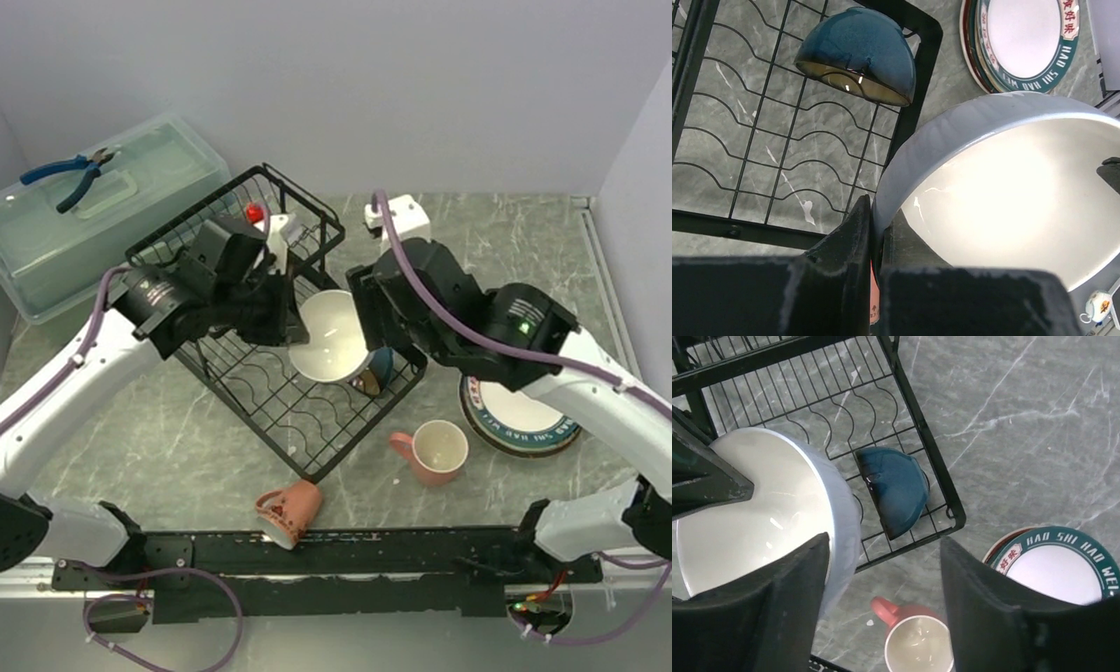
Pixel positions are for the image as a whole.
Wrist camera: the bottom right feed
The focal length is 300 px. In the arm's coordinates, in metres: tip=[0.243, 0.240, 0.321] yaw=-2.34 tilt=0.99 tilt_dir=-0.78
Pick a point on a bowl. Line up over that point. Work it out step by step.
Bowl: pixel (754, 518)
Going straight down, the gripper lands at: (886, 539)
Offset right in the picture ≈ -0.090 m
Offset up in the picture ≈ 0.014 m
Picture right, in the arm's axes = (cos(yaw), sin(yaw)) = (cos(-2.34), sin(-2.34)) = (-0.696, -0.718)
Picture up, in the arm's axes = (-sin(yaw), cos(yaw)) = (0.718, -0.696)
Move = offset right * picture right + offset up * picture up = -0.090 * (-0.696, -0.718) + 0.014 * (0.718, -0.696) = (0.073, 0.055) m
New position = tip + move = (0.243, 0.240) + (0.073, 0.055) = (0.316, 0.295) m
Length of the move = sqrt(0.073^2 + 0.055^2) = 0.091 m
Lined up already (within 0.02 m)? 0.091 >= 0.02, so no
